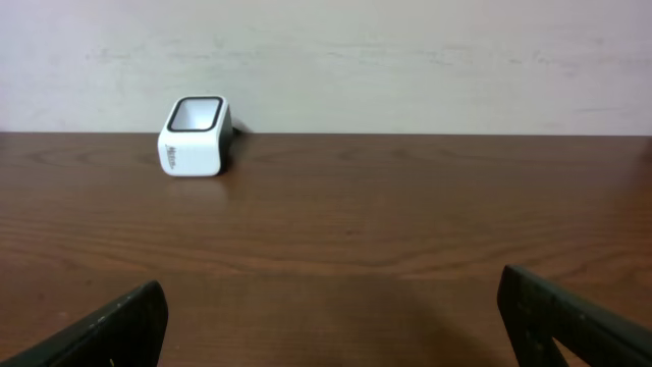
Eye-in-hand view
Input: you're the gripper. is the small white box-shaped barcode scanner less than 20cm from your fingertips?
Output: No.
